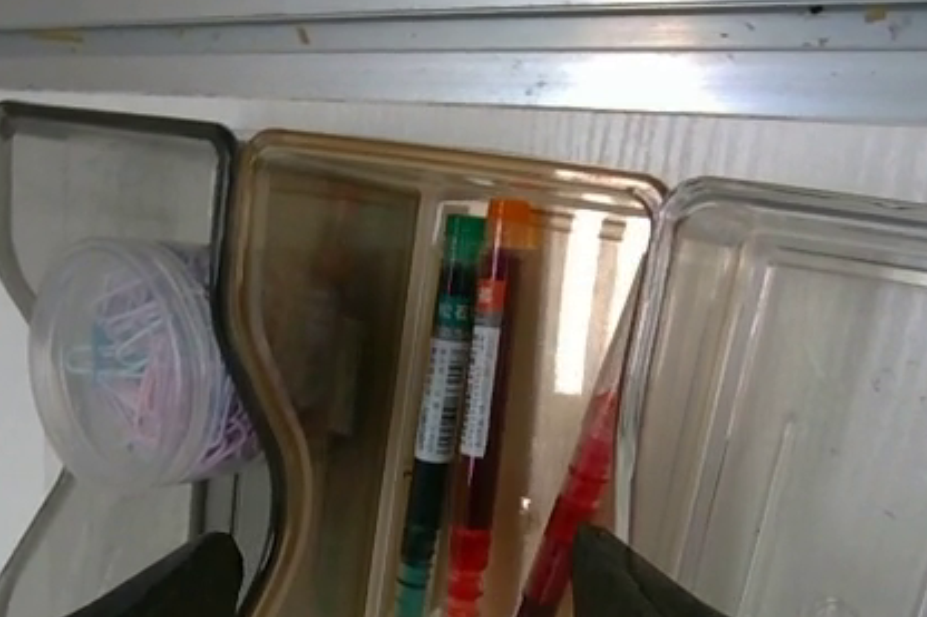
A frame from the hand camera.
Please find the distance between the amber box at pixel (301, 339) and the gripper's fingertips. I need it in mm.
68
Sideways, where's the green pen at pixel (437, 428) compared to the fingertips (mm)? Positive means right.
6
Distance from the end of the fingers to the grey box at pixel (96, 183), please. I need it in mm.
128
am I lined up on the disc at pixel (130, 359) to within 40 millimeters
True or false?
False.
